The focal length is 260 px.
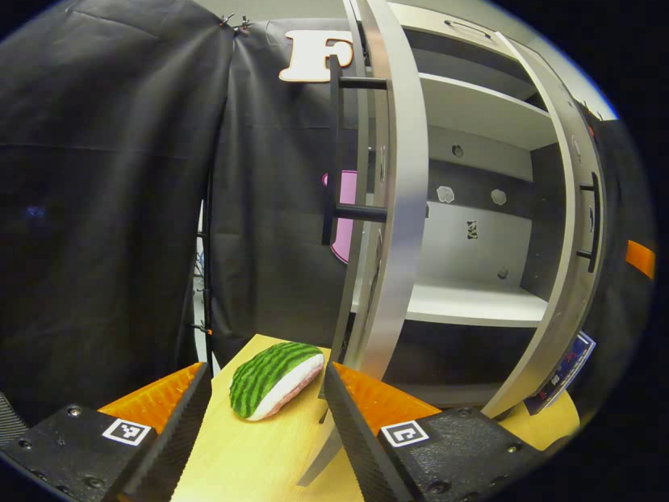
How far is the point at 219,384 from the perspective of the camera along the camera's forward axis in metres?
0.502

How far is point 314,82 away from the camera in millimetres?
653

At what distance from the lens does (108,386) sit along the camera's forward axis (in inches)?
14.30

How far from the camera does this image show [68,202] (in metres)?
0.274

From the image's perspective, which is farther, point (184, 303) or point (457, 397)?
point (184, 303)

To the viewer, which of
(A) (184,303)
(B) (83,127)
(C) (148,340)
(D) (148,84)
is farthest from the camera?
(A) (184,303)

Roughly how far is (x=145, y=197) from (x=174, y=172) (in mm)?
120

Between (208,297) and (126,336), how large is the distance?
33.1 centimetres

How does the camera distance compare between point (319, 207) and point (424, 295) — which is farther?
point (319, 207)

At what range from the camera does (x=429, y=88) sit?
37.4 centimetres

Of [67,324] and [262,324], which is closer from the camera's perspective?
[67,324]

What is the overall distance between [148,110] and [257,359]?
28.33 inches

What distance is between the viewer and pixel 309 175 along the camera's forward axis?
2.350ft

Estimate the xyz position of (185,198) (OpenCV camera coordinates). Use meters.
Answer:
(-0.391, -0.167, 0.592)

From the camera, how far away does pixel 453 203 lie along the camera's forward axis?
0.602 m

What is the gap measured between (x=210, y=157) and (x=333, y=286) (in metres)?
0.575

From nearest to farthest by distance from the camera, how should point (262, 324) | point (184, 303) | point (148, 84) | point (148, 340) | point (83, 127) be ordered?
point (83, 127)
point (148, 84)
point (148, 340)
point (184, 303)
point (262, 324)

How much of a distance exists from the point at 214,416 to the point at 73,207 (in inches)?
21.97

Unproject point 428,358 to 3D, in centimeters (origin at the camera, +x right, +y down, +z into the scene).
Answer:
(22.0, 25.9, 49.9)

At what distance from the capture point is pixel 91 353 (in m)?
0.333

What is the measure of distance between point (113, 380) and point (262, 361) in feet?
1.330

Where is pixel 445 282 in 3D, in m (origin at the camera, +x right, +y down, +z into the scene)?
(0.270, 0.082, 0.573)

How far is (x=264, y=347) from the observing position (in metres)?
0.741
